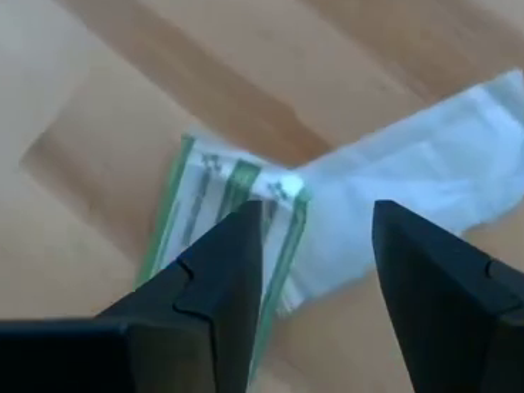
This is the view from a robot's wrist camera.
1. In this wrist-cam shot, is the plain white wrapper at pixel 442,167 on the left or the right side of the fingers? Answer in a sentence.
In the photo, the plain white wrapper at pixel 442,167 is found to the right of the gripper.
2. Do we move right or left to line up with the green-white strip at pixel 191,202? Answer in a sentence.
The lateral correction needed for the green-white strip at pixel 191,202 is to the left.
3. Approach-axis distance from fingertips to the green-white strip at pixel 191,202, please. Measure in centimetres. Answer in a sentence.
In the pointing direction, the distance still to close between the jaws and the green-white strip at pixel 191,202 is 2.0 centimetres.
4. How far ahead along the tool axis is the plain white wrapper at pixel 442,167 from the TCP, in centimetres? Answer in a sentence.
The forward offset of the plain white wrapper at pixel 442,167 from the gripper's fingertips along the gripper's pointing direction is 2.2 centimetres.
